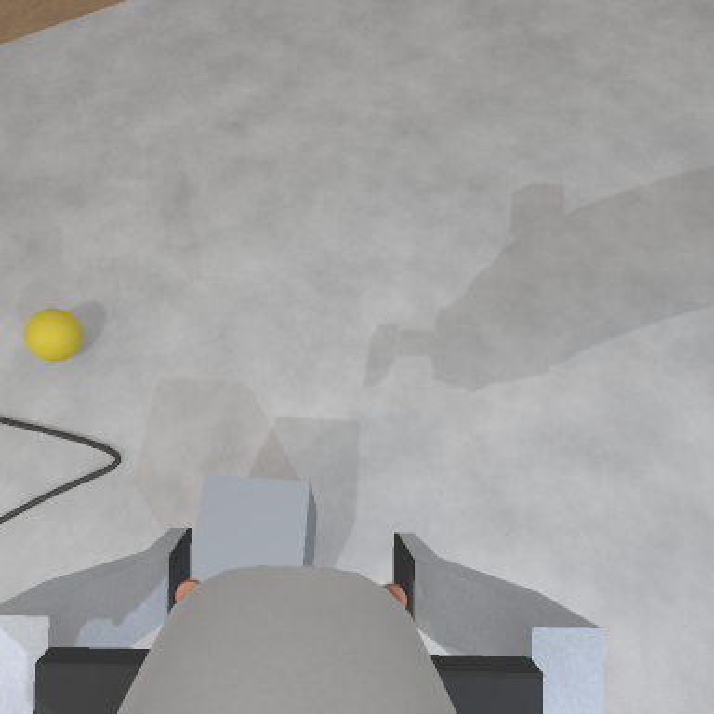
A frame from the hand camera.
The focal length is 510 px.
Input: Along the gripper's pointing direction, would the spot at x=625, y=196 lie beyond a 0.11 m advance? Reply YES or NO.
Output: YES
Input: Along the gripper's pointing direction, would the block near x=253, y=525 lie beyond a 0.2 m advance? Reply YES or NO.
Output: NO
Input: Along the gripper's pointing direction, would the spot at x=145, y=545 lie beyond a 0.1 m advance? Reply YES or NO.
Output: YES
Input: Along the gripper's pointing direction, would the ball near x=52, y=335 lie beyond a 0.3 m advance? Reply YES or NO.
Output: NO
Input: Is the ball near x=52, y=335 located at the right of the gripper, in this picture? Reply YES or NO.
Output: NO
